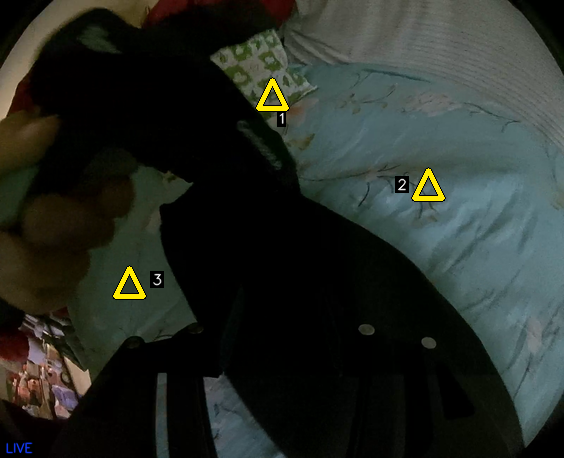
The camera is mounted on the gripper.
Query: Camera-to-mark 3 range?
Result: 22.9 cm
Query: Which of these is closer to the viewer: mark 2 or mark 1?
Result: Mark 2
